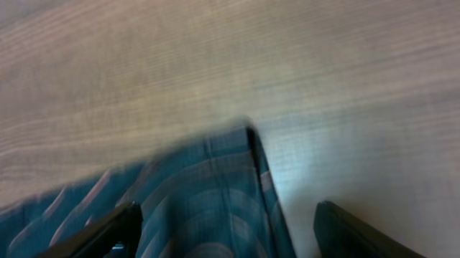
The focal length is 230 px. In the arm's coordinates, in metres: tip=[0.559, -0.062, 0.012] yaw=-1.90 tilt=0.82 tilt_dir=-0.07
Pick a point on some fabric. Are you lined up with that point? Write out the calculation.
Fabric: pixel (202, 189)
Where the gripper would land, going straight down: (237, 213)
Offset right in the image ≈ -0.019 m
Offset up in the image ≈ 0.012 m
Image right, in the arm's axes = (cos(yaw), sin(yaw)) = (cos(-1.90), sin(-1.90)) = (-0.323, -0.946)
Image up, in the arm's axes = (-sin(yaw), cos(yaw)) = (0.946, -0.323)
Move = offset right · image right + offset up · image up = -0.019 · (-0.323, -0.946) + 0.012 · (0.946, -0.323) = (0.017, 0.014) m
Goal = tip + move = (0.559, -0.062) + (0.017, 0.014) = (0.576, -0.048) m
Length of the move = √(0.017² + 0.014²) = 0.022 m
Lined up (within 0.02 m)? 0.022 ≥ 0.02, so no
